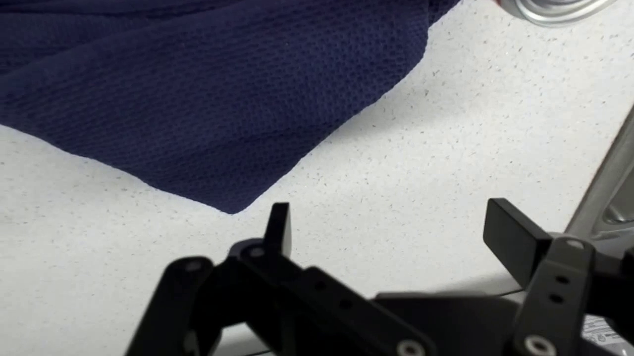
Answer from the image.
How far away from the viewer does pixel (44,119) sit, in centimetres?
21.1 cm
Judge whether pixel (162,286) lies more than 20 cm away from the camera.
no
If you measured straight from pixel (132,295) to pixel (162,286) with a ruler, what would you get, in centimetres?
35.7 cm
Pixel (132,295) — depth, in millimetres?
402 mm
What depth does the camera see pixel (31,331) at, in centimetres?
42.8 cm
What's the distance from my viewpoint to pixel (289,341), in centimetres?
10.0 cm
